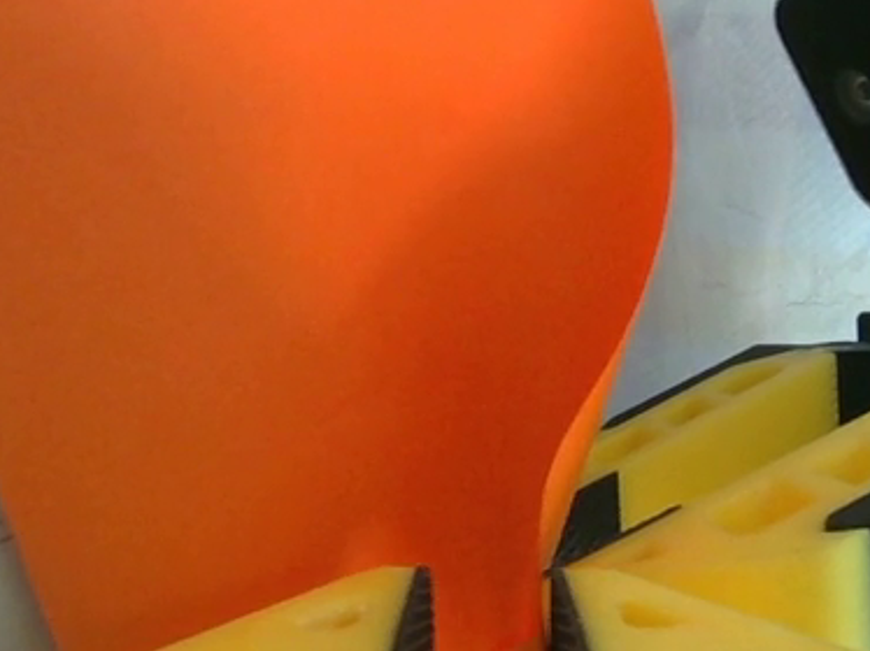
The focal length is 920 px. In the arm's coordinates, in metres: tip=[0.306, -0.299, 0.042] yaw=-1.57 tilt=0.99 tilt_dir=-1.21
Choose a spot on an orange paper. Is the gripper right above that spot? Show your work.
Orange paper: at (271, 177)
Spot straight below the gripper: (368, 569)
Gap right in the image ≈ -0.009 m
Gap up in the image ≈ 0.044 m
Image right, in the arm's axes = (cos(yaw), sin(yaw)) = (cos(-1.57), sin(-1.57)) = (0.001, -1.000)
Image up, in the arm's axes = (-sin(yaw), cos(yaw)) = (1.000, 0.001)
Move = gap right × image right + gap up × image up = -0.009 × (0.001, -1.000) + 0.044 × (1.000, 0.001) = (0.044, 0.009) m
Goal = tip + move = (0.306, -0.299) + (0.044, 0.009) = (0.350, -0.290) m
Length of the move = √(0.044² + 0.009²) = 0.045 m
Lined up (within 0.02 m)? 0.045 ≥ 0.02, so no
